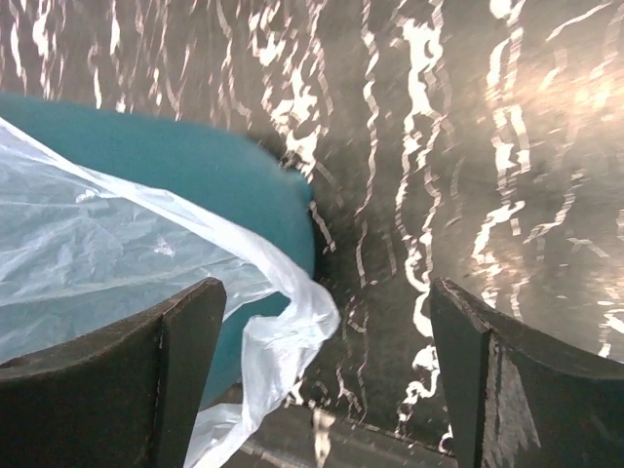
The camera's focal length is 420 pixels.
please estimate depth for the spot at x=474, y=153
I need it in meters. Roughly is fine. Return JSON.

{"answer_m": 0.28}

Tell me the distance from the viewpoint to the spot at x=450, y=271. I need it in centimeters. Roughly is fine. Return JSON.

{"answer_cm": 31}

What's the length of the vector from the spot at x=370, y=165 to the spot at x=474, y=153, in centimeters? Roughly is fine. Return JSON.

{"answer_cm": 8}

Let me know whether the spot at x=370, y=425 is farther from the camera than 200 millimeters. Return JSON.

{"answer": true}

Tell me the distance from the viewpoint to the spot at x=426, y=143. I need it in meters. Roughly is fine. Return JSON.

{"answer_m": 0.30}

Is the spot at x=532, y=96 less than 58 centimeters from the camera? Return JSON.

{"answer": true}

